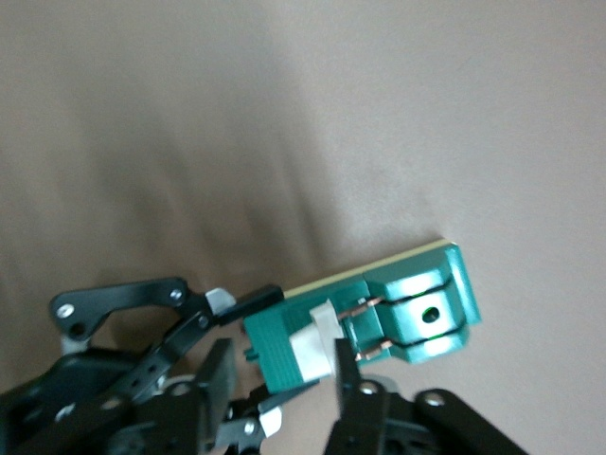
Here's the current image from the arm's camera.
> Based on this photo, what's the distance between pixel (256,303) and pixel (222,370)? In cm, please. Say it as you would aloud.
five centimetres
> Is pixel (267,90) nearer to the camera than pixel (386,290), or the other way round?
pixel (386,290)
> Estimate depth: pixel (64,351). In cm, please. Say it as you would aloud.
seventeen centimetres
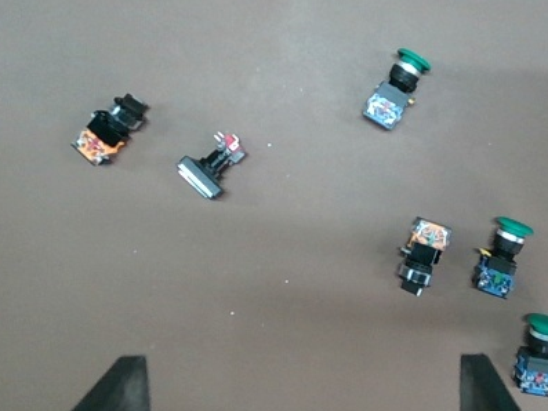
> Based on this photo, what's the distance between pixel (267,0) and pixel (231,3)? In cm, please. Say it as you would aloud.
four centimetres
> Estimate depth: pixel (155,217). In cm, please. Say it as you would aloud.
fifty-eight centimetres
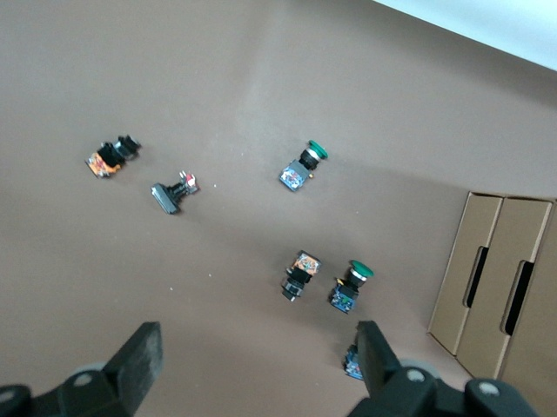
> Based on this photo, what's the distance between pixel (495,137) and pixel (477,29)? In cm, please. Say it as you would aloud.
seventeen centimetres
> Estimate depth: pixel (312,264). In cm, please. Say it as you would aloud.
fifty-two centimetres
